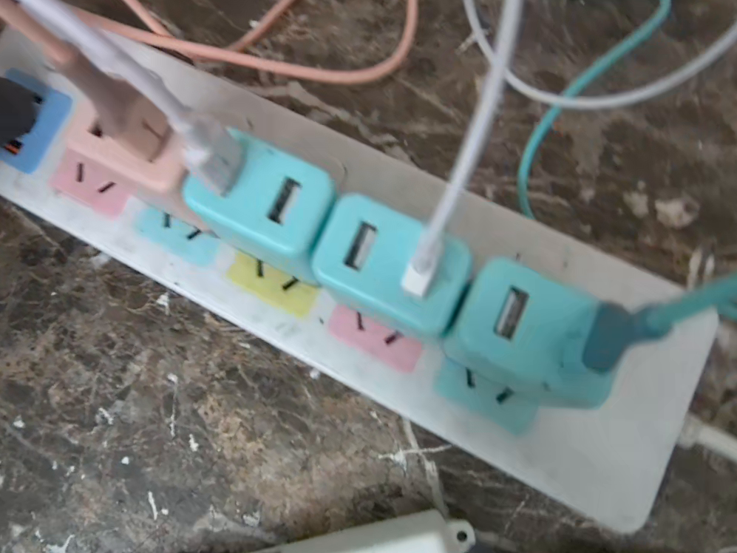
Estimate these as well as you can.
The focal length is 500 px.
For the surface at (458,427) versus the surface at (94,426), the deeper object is the surface at (94,426).
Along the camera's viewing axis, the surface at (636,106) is 8.3 in out.
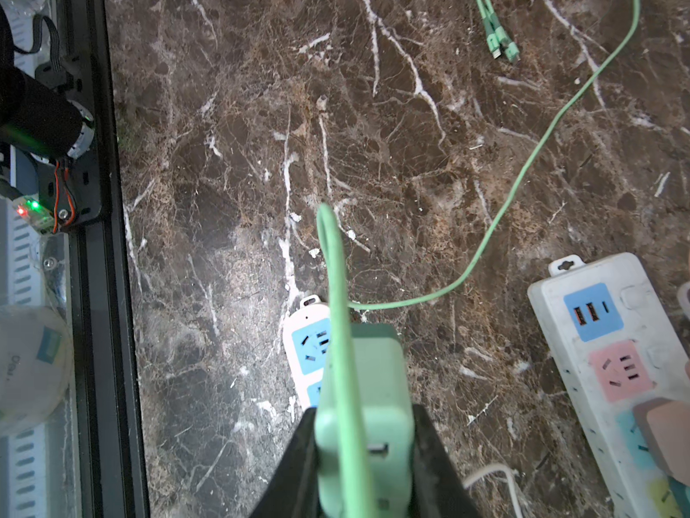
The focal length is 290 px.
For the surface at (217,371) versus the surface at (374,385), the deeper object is the surface at (217,371).
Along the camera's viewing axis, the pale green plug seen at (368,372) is 3.4 in out.
